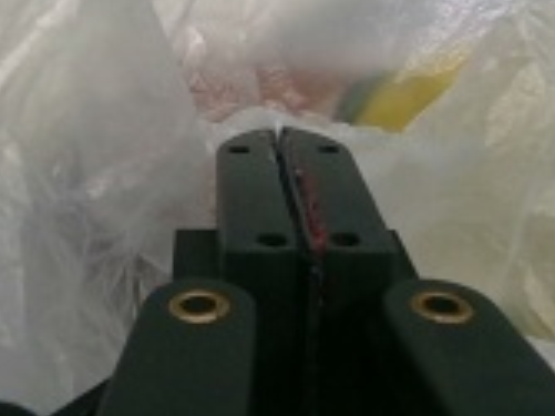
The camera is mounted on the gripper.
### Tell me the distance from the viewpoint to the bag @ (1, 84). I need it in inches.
6.4 in

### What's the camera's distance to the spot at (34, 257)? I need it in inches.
6.3 in

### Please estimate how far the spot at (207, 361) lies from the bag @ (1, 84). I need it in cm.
12.1 cm

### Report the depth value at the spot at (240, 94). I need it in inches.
7.5 in

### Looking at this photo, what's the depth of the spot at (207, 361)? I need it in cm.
6.7 cm

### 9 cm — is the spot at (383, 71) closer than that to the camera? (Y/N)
N

